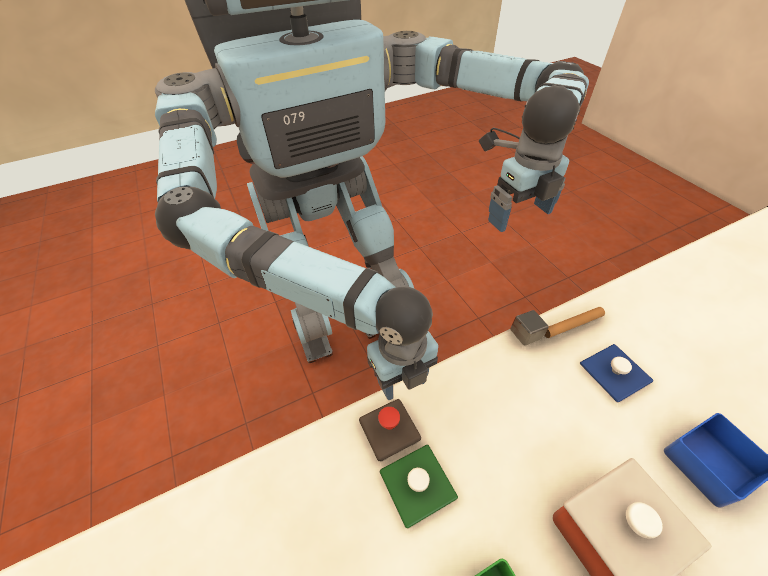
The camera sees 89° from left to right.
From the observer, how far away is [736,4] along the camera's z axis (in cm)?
217.6

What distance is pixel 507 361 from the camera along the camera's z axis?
0.776 m

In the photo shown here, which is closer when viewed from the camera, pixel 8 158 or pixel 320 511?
pixel 320 511

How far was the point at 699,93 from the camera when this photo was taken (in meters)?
2.482

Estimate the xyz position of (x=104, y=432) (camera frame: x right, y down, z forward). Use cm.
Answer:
(-118.4, 61.2, 164.4)

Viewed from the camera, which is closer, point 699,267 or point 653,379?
point 653,379

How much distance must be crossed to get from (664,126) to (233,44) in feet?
9.948

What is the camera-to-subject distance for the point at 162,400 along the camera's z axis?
1.733 metres

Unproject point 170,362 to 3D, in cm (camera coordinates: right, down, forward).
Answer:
(-102.5, 35.8, 186.2)

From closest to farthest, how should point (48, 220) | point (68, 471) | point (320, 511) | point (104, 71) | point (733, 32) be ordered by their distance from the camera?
point (320, 511), point (68, 471), point (733, 32), point (48, 220), point (104, 71)

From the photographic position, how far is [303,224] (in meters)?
2.523

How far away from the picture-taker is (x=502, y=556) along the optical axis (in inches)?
22.20

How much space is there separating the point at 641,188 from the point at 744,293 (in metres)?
2.168

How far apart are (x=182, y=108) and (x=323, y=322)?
0.777 m

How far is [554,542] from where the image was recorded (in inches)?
22.57

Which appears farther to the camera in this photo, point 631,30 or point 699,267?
point 631,30

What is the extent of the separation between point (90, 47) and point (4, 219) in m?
1.414

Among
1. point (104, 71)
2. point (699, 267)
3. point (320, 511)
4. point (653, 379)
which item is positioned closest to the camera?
point (320, 511)

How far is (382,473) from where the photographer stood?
0.636m

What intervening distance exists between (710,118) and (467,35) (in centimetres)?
265.7

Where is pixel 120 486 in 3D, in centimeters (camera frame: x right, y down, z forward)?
(-101.9, 76.8, 150.1)

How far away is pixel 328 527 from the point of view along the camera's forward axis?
594 mm

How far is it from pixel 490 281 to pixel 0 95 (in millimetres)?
3753
